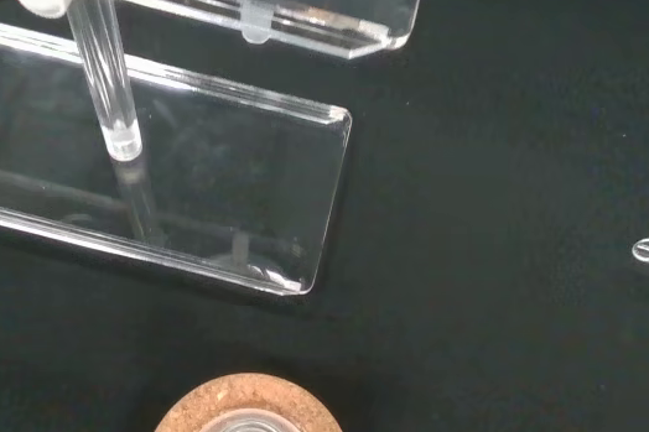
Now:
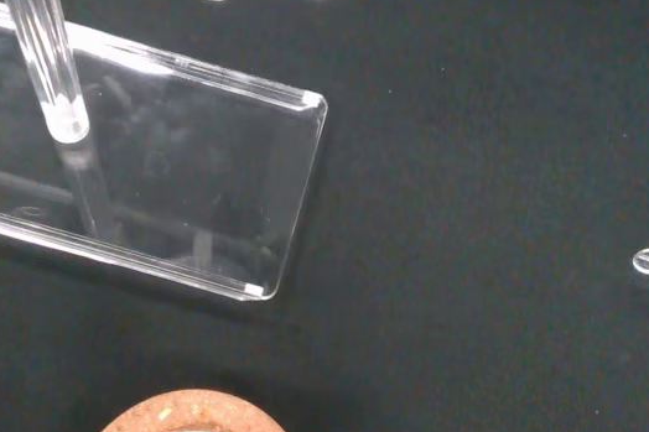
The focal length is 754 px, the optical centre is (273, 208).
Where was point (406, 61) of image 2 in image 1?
[422, 74]
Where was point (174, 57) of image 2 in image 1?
[213, 80]
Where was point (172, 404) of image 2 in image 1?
[228, 386]
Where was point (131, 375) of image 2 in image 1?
[188, 363]
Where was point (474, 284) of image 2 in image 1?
[490, 274]
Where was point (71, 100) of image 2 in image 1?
[128, 124]
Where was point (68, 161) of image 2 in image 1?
[123, 176]
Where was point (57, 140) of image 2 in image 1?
[114, 158]
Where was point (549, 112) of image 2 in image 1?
[554, 116]
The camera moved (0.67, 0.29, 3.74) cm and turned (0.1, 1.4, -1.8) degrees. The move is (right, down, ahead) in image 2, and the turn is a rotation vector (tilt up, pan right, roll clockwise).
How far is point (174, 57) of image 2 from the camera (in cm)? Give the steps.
Same point in image 1: (213, 80)
Lens distortion: small
Without the rotation = (213, 80) rotated by (-0.1, -1.4, 1.8) degrees = (198, 79)
Parallax in x = 198 - 174 = 24 px
Pixels from centre = 198 - 273 = -75 px
Depth = (focal length * move right - pixels from centre * move ahead) / parallax = (754 * 0.67 - (-75) * 3.74) / 24 = (505.18 - (-280.5)) / 24 = 785.68 / 24 = 32.7 cm
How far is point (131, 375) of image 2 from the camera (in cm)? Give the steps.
Same point in image 1: (188, 363)
Lens distortion: small
Without the rotation = (188, 363) rotated by (-0.1, -1.4, 1.8) degrees = (164, 362)
Parallax in x = 164 - 131 = 33 px
Pixels from centre = 164 - 273 = -109 px
Depth = (focal length * move right - pixels from centre * move ahead) / parallax = (754 * 0.67 - (-109) * 3.74) / 33 = (505.18 - (-407.66)) / 33 = 912.84 / 33 = 27.7 cm
